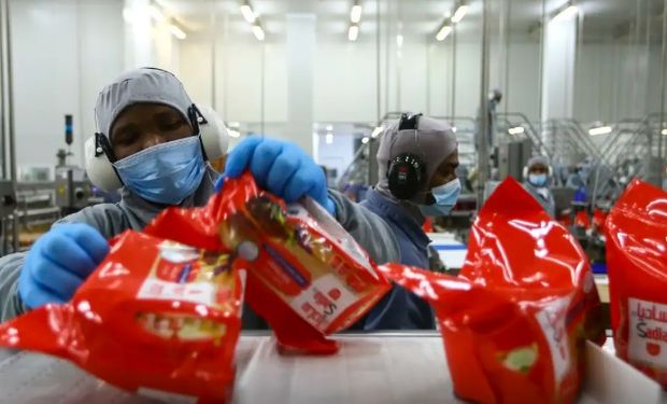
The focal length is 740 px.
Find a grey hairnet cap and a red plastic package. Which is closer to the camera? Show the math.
Grey hairnet cap: at (139, 94), depth ~ 140.9 cm
Red plastic package: at (285, 262), depth ~ 94.1 cm
Comparison: 94.1 < 140.9
Closer to the camera: red plastic package
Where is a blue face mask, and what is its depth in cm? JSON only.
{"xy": [164, 170], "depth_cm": 140.0}
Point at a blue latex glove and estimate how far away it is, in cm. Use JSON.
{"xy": [279, 170], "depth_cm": 97.4}
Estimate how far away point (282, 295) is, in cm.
95.5
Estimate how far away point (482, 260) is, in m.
0.932
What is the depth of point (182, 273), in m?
0.864
